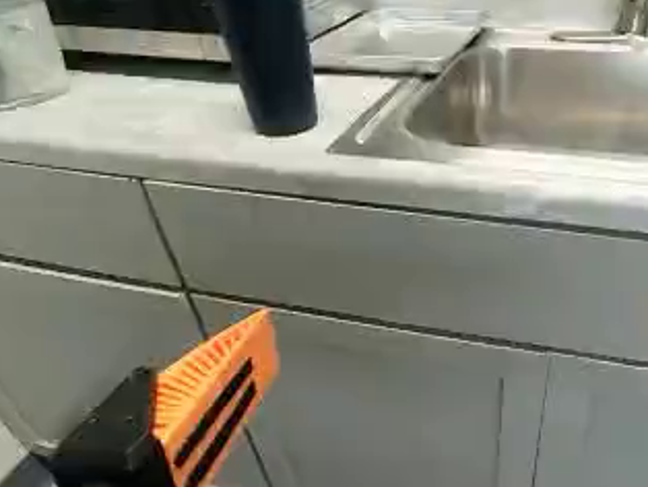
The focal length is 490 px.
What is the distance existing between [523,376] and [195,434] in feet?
1.623

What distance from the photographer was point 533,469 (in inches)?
25.99

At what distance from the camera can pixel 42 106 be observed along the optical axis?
28.45 inches

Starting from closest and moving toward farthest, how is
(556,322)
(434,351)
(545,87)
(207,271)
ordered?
(556,322), (434,351), (207,271), (545,87)

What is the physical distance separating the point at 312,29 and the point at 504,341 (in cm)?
54.5

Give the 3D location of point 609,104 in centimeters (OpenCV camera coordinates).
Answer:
(47.2, -23.4, 72.5)

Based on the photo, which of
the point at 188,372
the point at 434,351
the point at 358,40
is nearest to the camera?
the point at 188,372

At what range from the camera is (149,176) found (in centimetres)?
59.6

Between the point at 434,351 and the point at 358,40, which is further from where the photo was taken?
the point at 358,40

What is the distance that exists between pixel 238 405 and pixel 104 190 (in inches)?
20.71

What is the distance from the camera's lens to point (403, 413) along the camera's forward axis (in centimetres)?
70.8

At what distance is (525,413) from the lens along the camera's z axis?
0.599m

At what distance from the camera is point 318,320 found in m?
0.631

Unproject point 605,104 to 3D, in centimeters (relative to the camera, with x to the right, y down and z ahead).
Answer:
(46.6, -23.4, 72.9)

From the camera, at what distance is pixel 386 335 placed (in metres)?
0.598

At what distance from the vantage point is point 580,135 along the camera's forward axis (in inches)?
30.28

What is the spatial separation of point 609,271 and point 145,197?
19.78 inches

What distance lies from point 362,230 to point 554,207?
7.68 inches

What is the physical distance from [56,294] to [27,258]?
64 millimetres

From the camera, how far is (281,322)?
2.186ft

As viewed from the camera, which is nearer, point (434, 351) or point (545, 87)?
point (434, 351)

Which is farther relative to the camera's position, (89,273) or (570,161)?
(89,273)

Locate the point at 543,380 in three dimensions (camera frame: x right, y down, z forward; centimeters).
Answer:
(25.3, 16.4, 54.0)
